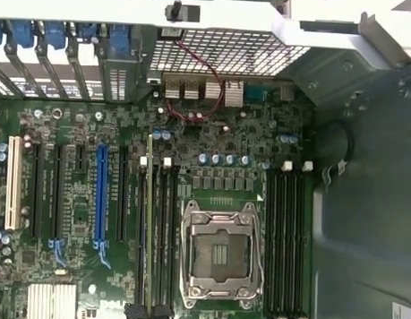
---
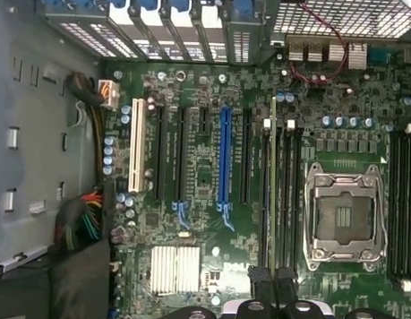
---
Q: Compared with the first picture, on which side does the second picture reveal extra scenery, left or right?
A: left
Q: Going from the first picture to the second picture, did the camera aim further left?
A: yes
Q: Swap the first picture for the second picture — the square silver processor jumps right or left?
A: right
